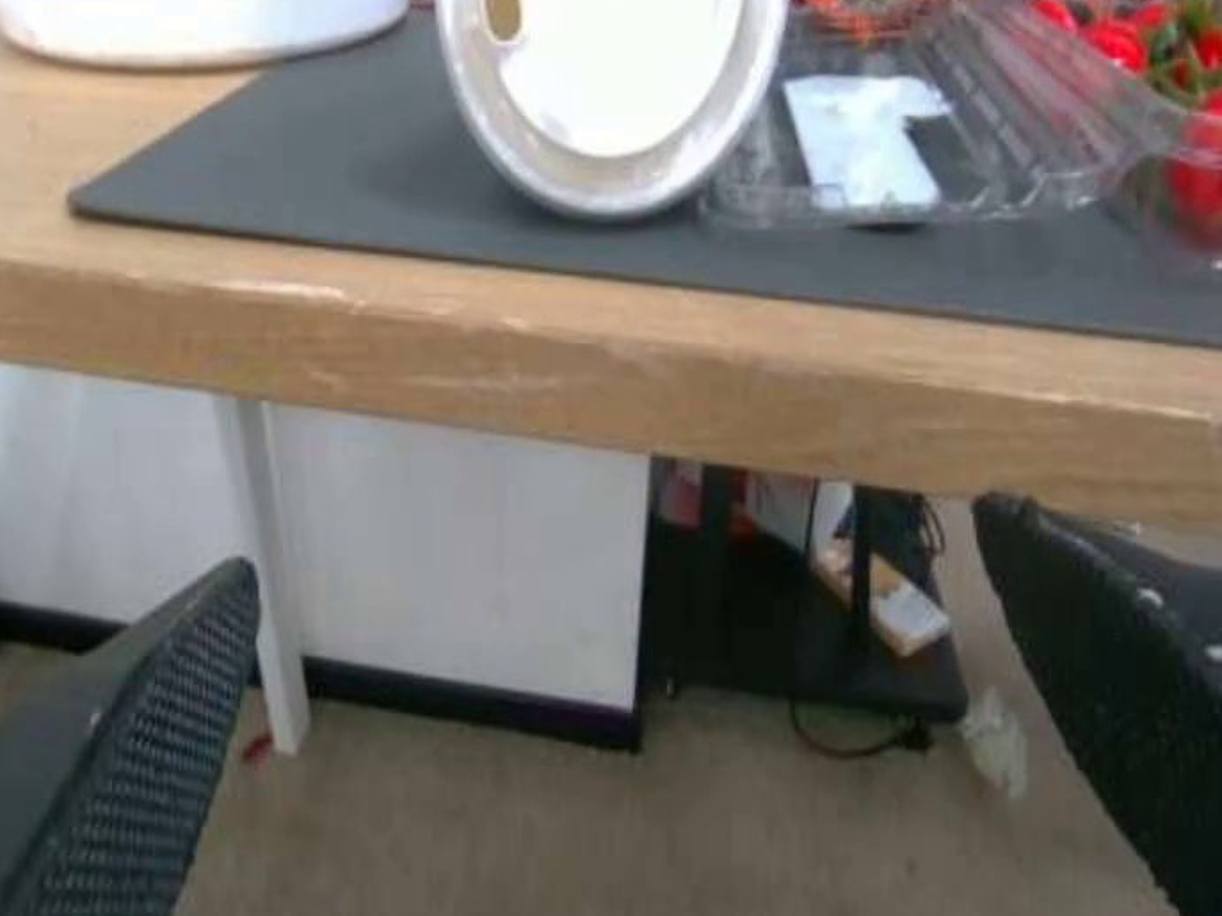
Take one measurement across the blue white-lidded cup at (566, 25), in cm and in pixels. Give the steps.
Physical size ≈ 8.7 cm
Endpoints: (438, 25), (783, 25)
Size in pixels = 783 - 438 = 345 px
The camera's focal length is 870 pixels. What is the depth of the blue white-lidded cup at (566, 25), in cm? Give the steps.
Distance = focal length × physical size / size in pixels = 870 × 8.7 / 345 = 21.9 cm
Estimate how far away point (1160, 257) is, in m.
0.222
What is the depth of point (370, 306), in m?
0.206
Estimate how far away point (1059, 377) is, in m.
0.186
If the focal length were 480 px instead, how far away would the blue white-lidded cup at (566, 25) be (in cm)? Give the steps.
Distance = focal length × physical size / size in pixels = 480 × 8.7 / 345 = 12.1 cm
